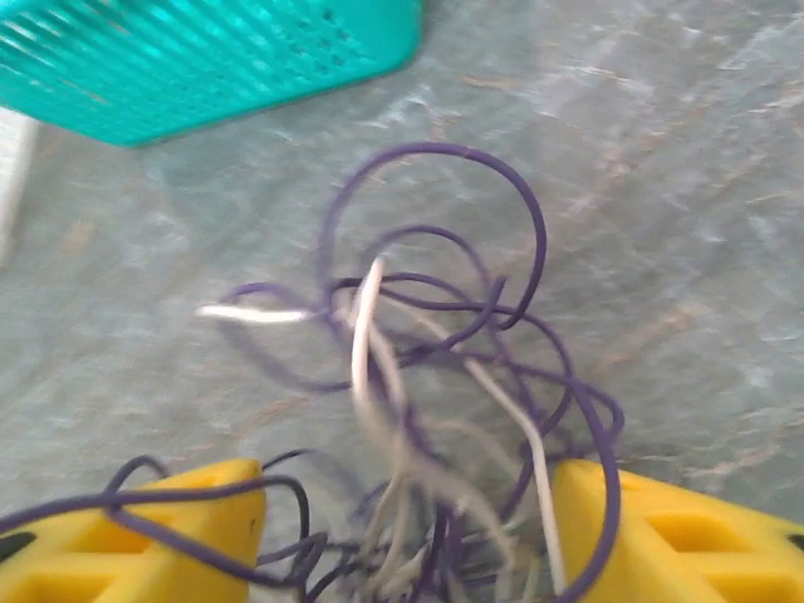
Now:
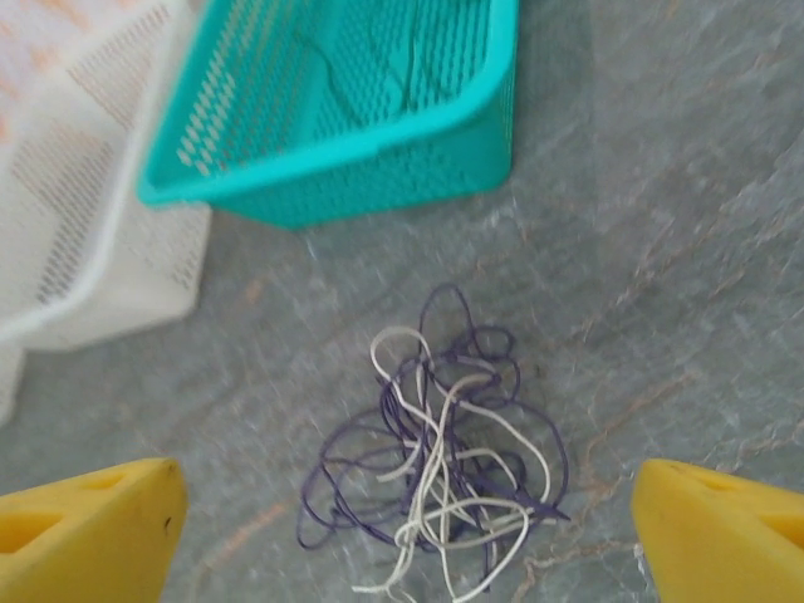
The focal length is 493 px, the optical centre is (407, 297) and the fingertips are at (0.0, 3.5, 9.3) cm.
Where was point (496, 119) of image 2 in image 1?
out of view
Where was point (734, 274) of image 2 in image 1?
[747, 159]
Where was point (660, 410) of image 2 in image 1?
[643, 368]
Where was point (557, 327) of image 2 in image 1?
[485, 253]
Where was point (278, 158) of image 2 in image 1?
out of view
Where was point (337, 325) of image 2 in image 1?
[183, 273]
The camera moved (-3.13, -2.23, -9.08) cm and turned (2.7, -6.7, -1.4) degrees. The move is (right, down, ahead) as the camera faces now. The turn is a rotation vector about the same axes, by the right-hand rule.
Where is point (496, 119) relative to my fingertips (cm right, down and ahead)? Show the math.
In image 1: out of view, so can't triangulate
Depth ~ 25.2 cm
Right of the camera = (x - centre x) * depth / focal length = (496 - 407) * 25.2 / 493 = 4.5 cm
Down from the camera = (y - centre y) * depth / focal length = (119 - 297) * 25.2 / 493 = -9.1 cm
From the fingertips = (right, down, depth) - fingertips = (4.5, -9.1, 25.2) - (0.0, 3.5, 9.3) = (4.5, -12.6, 15.9) cm
Would the fingertips close on that exact spot? no
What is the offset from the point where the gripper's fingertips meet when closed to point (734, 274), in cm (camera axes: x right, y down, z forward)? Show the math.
In image 1: (747, 159)
Lens distortion: small
With the camera's turn undone = (747, 159) rotated by (-2.7, 6.7, 1.4) degrees = (838, 182)
Disparity in x = 838 - 734 = 104 px
Pixels from centre = 838 - 407 = 431 px
Depth = (focal length * move right - pixels from centre * move ahead) / disparity = (493 * (-3.13) - 431 * (-9.08)) / 104 = (-1543.09 - (-3913.48)) / 104 = 2370.39 / 104 = 22.8 cm
Right of the camera ~ 15.3 cm
Down from the camera ~ -1.1 cm
From the fingertips = (right, down, depth) - fingertips = (15.3, -1.1, 22.8) - (0.0, 3.5, 9.3) = (15.3, -4.6, 13.5) cm
Would the fingertips close on that exact spot? no
